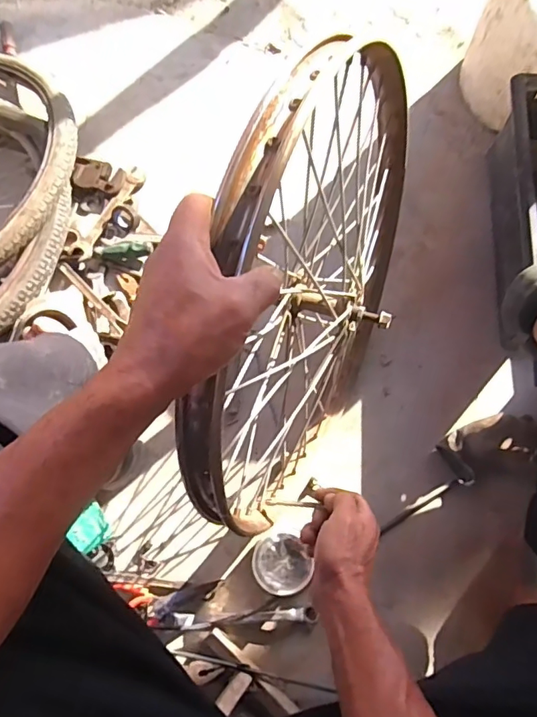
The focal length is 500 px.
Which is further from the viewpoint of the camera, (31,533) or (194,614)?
(194,614)

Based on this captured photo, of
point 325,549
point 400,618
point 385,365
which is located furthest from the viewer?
point 385,365

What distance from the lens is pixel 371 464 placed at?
0.763m

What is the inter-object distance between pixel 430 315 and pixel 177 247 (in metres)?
0.626

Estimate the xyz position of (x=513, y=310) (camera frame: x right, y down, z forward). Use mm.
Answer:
(305, -60, 625)

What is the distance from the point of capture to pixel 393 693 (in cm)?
36.5

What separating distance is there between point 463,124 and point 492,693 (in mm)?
896

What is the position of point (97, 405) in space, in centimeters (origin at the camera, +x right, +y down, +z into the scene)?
(-9.3, 2.6, 27.2)

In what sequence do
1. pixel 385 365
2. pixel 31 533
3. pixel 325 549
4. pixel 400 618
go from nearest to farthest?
pixel 31 533, pixel 325 549, pixel 400 618, pixel 385 365

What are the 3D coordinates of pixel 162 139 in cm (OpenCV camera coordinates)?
(-20.0, -41.1, 94.4)

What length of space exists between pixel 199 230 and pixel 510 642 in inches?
17.60

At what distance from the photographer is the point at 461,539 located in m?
0.730

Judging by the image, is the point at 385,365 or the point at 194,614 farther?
the point at 385,365

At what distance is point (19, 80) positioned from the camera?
93.9 cm

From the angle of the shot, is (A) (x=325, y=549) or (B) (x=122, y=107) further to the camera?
(B) (x=122, y=107)

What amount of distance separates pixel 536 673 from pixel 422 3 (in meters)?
1.173

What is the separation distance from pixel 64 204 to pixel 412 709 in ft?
2.664

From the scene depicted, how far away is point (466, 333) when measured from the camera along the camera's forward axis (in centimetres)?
82.6

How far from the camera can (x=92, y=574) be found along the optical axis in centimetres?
37.6

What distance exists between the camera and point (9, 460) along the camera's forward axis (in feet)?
0.883

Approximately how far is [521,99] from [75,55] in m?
0.831

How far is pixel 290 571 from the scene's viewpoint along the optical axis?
26.42 inches

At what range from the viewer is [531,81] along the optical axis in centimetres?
78.8
